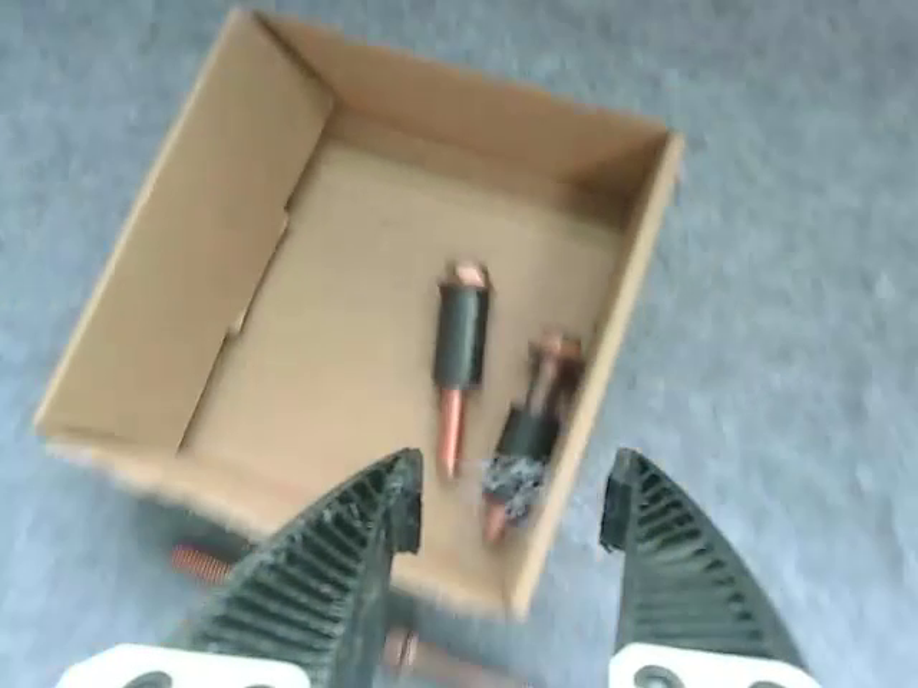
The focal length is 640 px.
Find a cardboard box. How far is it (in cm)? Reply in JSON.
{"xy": [247, 361], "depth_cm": 24.1}
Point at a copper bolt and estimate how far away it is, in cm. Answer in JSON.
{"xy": [409, 655], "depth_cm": 20.7}
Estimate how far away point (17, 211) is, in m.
0.26
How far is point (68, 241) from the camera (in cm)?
25.8
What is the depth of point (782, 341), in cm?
22.8
